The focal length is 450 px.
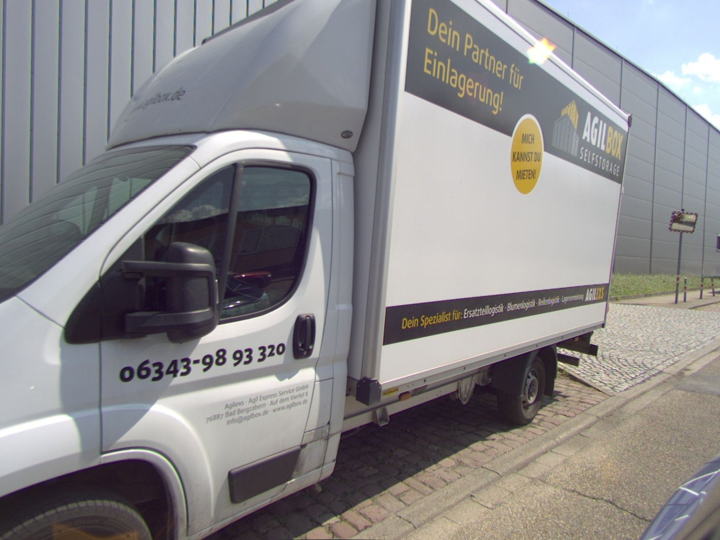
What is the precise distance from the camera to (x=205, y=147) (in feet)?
6.13

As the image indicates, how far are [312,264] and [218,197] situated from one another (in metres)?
0.56

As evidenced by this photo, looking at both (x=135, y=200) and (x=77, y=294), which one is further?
(x=135, y=200)

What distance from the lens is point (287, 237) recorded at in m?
2.13

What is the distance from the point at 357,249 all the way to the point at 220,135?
1035 millimetres

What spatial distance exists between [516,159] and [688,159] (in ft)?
106

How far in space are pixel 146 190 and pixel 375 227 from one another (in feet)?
4.00

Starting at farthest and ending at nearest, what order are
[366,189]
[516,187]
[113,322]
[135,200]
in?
[516,187] → [113,322] → [366,189] → [135,200]

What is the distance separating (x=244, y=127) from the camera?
6.55 ft

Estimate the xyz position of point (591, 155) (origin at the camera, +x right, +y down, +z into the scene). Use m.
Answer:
(2.28, -1.09, 4.54)

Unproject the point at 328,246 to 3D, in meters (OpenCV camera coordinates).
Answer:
(-0.16, -0.12, 2.27)

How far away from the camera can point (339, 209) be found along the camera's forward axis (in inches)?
90.7

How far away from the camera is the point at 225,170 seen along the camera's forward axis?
74.7 inches

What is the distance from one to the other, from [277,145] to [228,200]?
36 centimetres

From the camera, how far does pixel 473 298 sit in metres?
3.09

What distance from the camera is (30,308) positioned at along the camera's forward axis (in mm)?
1426

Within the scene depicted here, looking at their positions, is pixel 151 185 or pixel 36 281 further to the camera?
pixel 151 185

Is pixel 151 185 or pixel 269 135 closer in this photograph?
pixel 151 185

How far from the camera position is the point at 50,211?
2879mm

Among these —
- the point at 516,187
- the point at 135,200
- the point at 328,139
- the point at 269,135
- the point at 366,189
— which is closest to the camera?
the point at 135,200

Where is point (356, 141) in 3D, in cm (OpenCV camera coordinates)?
(-2, -69, 246)

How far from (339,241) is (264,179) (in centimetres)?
56

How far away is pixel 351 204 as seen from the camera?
2649 millimetres
